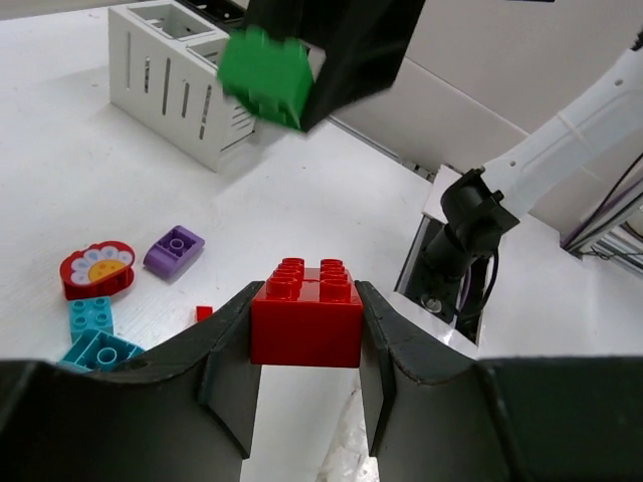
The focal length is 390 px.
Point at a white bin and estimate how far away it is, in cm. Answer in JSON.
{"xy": [176, 84], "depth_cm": 48.0}
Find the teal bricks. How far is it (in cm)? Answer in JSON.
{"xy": [89, 334], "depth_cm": 30.8}
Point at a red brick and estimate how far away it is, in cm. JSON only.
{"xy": [305, 312], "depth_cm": 11.2}
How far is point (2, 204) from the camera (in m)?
0.39
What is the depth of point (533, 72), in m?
0.66
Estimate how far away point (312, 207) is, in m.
0.56
